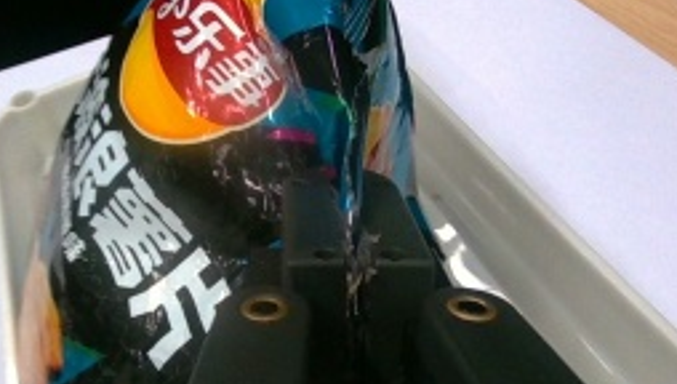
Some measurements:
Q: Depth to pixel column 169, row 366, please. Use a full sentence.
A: The camera's distance to pixel column 169, row 366 comes out to 109 millimetres.
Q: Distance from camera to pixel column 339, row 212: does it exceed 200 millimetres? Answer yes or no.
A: no
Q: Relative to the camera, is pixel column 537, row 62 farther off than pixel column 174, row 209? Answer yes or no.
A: yes
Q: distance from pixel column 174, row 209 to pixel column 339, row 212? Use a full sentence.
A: As the crow flies, pixel column 174, row 209 to pixel column 339, row 212 is 43 millimetres.
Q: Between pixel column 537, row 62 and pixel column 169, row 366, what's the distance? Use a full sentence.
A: The straight-line distance between pixel column 537, row 62 and pixel column 169, row 366 is 291 millimetres.
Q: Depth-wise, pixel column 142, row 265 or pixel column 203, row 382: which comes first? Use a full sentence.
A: In the depth comparison of pixel column 142, row 265 and pixel column 203, row 382, the closer one is pixel column 203, row 382.
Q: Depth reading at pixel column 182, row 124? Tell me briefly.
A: Pixel column 182, row 124 sits 121 millimetres from the camera.
